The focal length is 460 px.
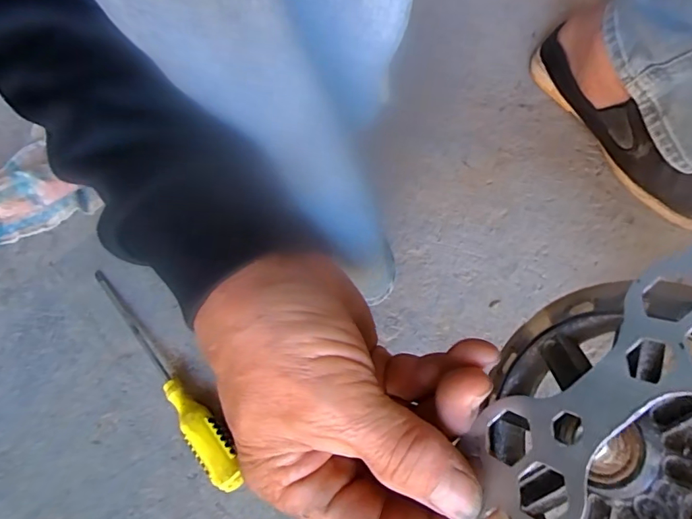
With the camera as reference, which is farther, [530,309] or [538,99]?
[538,99]

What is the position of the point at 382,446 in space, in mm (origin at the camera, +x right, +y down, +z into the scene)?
(12, 59, 145)

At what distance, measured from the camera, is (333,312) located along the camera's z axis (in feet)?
0.52

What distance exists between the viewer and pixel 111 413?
0.41 m

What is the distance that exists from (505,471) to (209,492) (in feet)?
1.01

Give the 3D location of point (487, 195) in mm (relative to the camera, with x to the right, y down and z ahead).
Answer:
(146, -66, 475)

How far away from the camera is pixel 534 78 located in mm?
526

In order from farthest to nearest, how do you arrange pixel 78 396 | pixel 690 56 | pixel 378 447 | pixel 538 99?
1. pixel 538 99
2. pixel 78 396
3. pixel 690 56
4. pixel 378 447

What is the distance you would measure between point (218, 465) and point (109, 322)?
0.18m

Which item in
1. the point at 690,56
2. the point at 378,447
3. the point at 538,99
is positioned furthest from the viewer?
the point at 538,99

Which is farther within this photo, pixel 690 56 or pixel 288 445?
pixel 690 56

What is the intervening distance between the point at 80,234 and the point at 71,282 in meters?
0.06

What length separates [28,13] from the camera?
0.18m

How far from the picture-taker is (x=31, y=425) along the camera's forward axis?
0.40 meters

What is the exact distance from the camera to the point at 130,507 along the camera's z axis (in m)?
0.37

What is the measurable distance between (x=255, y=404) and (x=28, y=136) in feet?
1.72

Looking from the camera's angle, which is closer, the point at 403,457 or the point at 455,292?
the point at 403,457

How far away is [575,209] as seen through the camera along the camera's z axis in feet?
1.52

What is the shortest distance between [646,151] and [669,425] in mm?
388

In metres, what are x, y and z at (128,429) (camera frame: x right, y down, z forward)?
(-0.189, 0.148, 0.400)

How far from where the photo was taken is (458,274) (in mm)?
443

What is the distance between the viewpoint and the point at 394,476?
0.15 meters

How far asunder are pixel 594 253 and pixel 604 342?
8.6cm
